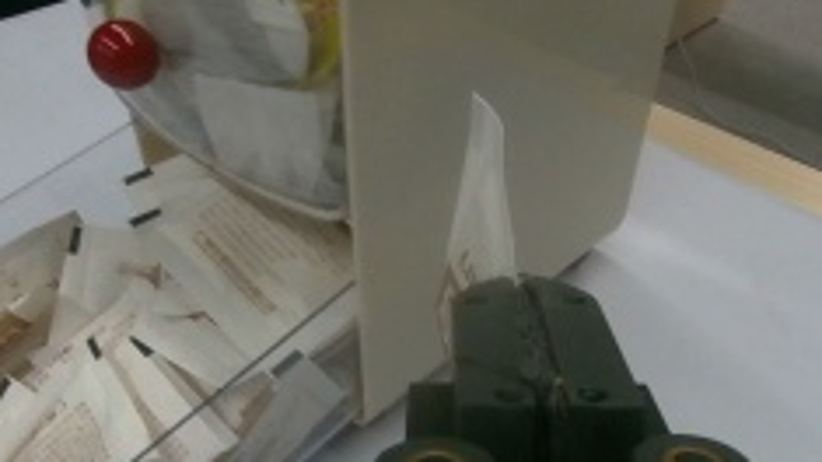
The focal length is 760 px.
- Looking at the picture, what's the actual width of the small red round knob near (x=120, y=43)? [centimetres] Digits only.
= 1.7
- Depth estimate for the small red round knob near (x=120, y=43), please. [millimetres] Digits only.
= 187
